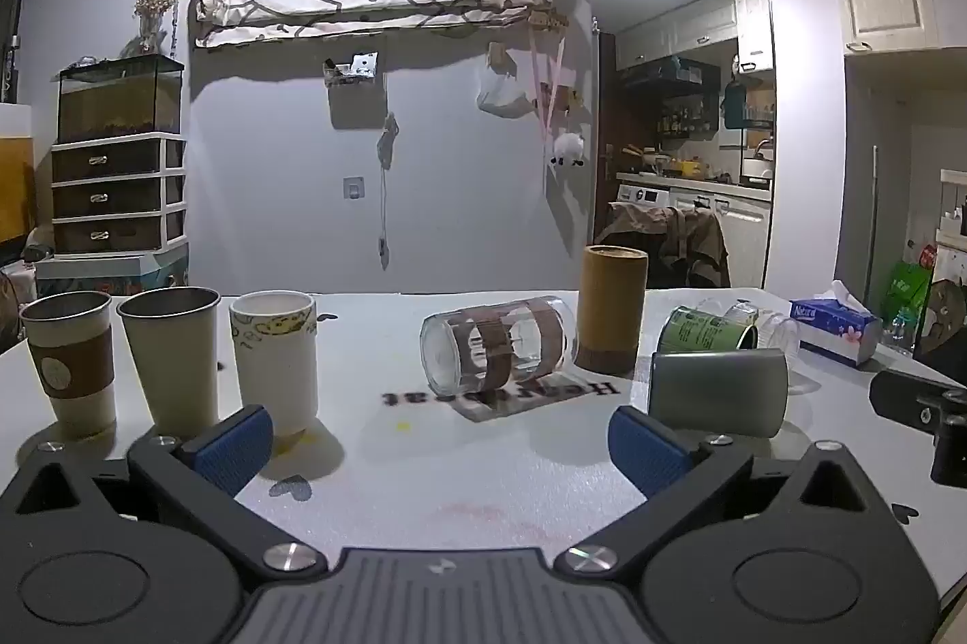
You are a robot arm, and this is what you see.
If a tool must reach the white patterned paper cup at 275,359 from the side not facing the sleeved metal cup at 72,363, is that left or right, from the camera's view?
right
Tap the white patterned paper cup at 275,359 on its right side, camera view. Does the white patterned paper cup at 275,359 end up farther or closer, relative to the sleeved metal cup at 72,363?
closer
